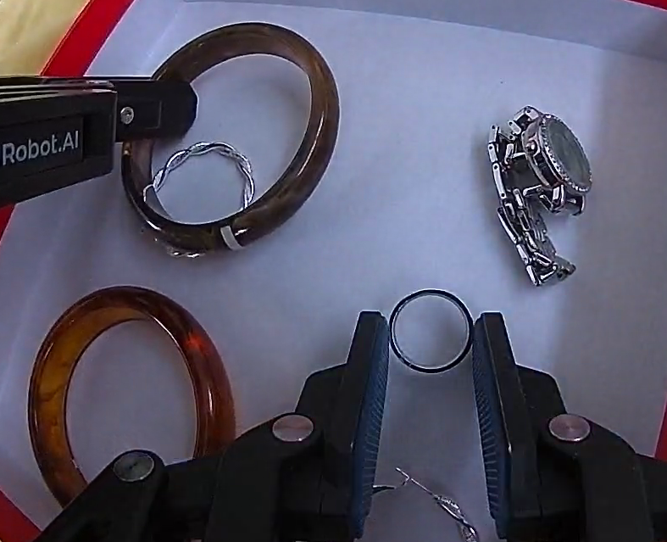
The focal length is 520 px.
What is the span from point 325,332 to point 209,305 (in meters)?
0.036

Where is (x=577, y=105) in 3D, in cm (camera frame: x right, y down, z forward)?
(7.0, -4.7, 13.4)

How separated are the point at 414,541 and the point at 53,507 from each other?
0.117 meters

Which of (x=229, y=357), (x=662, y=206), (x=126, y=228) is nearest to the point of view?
(x=662, y=206)

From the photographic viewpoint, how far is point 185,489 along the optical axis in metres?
0.072

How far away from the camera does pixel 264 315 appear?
0.144m

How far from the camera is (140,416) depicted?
0.478 feet

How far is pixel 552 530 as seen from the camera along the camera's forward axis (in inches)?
2.63

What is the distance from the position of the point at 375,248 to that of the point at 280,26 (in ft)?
0.264

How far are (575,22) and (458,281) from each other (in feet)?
0.285

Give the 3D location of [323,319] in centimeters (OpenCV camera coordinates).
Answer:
(-0.3, 1.3, 13.9)

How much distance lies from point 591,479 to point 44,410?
15.6cm

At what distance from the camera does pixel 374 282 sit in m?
0.138

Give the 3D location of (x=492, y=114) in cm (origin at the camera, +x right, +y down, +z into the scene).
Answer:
(4.6, -4.5, 14.1)

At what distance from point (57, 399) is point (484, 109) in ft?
0.537

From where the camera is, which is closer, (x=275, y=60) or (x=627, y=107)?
(x=627, y=107)

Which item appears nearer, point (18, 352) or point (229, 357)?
point (229, 357)

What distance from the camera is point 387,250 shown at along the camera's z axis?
13.9cm

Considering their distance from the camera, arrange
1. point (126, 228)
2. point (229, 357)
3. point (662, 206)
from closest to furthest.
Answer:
point (662, 206), point (229, 357), point (126, 228)

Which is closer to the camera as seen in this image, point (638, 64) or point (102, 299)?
point (638, 64)

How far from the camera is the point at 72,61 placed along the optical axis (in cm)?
16.2

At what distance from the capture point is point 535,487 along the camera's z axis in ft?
0.231

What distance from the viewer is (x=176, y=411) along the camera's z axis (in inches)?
5.63
